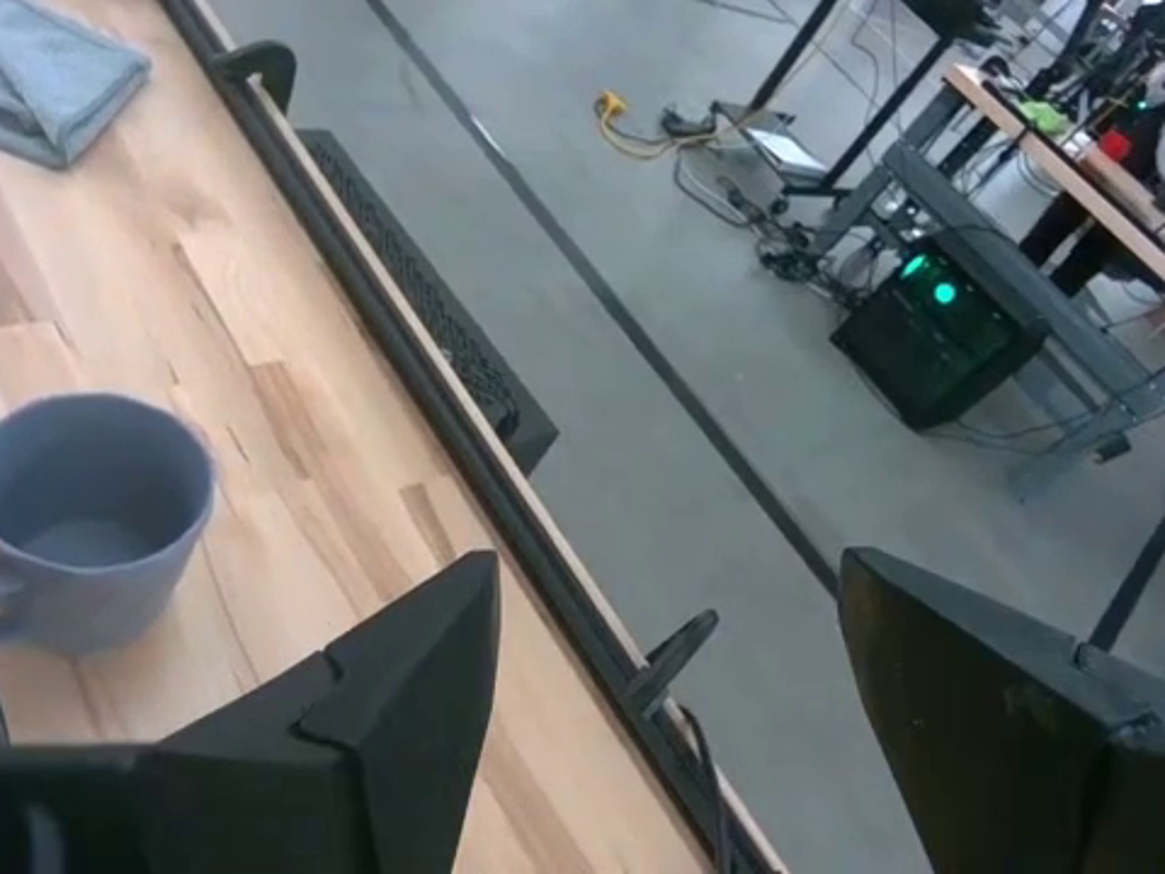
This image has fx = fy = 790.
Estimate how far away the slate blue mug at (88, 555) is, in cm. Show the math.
True span ≈ 11.8 cm
Endpoints: (88, 394), (88, 654)
Apparent span = 654 - 394 = 260 px
Distance from the camera = focal length * true span / apparent span = 790 * 11.8 / 260 = 35.9 cm
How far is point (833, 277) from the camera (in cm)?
288.7
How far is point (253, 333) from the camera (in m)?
0.52
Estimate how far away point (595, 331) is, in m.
2.13
